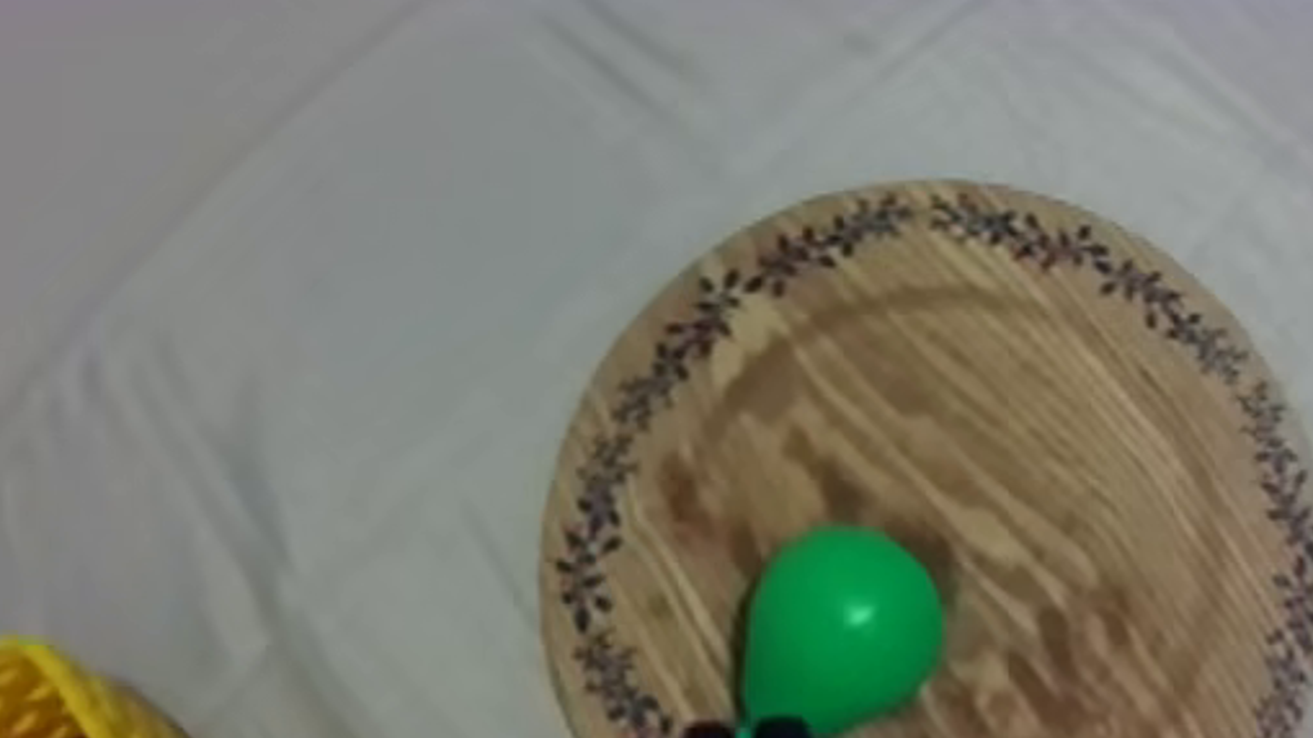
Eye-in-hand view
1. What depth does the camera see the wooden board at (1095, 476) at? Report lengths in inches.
Around 16.1 in
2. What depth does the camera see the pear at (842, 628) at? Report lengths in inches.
Around 13.8 in
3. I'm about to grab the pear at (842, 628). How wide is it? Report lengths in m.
Around 0.074 m
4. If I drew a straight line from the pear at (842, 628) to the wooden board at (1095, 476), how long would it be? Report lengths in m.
Around 0.142 m
